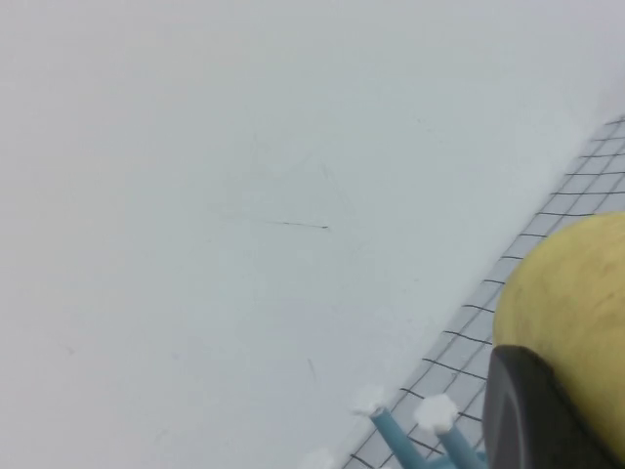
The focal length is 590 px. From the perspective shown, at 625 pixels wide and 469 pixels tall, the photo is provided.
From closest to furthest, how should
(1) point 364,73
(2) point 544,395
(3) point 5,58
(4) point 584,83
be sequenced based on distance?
(2) point 544,395 < (3) point 5,58 < (1) point 364,73 < (4) point 584,83

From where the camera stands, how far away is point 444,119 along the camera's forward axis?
676mm

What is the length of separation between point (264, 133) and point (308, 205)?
3.25 inches

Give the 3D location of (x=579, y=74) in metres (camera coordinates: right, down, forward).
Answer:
(0.370, -0.232, 0.837)

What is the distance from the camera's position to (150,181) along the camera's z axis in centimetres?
48.2

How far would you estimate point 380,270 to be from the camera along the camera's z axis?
63.5 centimetres

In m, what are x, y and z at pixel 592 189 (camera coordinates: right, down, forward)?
(0.368, -0.069, 0.794)

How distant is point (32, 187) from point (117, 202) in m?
0.06

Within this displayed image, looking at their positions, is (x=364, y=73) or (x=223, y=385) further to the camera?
(x=364, y=73)

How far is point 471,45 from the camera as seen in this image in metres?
0.69

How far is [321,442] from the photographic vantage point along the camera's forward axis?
601mm

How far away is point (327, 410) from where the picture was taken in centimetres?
60.3

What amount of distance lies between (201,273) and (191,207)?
57 millimetres

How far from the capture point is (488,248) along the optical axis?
74.5 cm

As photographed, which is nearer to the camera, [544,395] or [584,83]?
[544,395]

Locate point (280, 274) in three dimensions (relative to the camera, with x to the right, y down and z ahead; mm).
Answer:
(-32, 32, 560)

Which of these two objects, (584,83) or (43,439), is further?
(584,83)

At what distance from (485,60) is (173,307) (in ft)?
1.55

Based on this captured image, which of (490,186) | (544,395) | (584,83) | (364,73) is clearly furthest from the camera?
(584,83)

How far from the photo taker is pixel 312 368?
1.934 ft

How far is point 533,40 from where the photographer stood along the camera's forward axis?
0.77 metres

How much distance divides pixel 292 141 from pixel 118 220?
0.18 meters

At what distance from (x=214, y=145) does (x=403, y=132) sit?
226 mm
